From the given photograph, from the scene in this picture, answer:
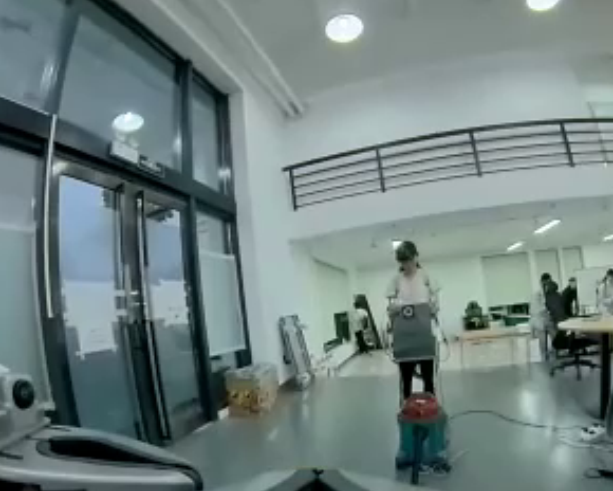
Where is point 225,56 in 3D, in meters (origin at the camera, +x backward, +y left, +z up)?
(-4.238, 1.109, 2.644)

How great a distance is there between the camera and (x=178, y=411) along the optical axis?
2752 mm

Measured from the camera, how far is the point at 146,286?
2.76 metres

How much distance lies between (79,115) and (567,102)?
6561mm

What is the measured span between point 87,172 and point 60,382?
64.69 inches

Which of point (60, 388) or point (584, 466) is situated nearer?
point (584, 466)

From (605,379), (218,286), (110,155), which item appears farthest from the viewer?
(218,286)

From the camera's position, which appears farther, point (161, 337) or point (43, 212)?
point (161, 337)

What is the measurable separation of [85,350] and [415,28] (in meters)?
5.78

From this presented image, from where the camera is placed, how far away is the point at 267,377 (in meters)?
3.54

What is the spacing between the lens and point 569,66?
440.6 cm

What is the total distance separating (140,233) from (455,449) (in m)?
3.18

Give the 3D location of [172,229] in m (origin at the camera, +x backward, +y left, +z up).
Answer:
(-3.293, 1.409, 0.199)

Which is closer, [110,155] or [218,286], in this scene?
[110,155]

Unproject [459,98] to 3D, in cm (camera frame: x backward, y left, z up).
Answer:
(-495.2, -247.3, 252.2)

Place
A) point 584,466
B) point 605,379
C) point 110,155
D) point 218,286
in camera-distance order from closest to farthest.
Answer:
point 584,466 → point 605,379 → point 110,155 → point 218,286

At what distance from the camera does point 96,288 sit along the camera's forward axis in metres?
2.28

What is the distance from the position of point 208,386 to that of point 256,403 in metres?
0.57

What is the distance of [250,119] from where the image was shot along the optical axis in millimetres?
4815

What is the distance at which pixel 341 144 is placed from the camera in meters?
5.50

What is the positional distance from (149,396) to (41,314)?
119.0 cm

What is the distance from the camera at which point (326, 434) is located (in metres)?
2.49

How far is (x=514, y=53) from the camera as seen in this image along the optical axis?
474.8cm
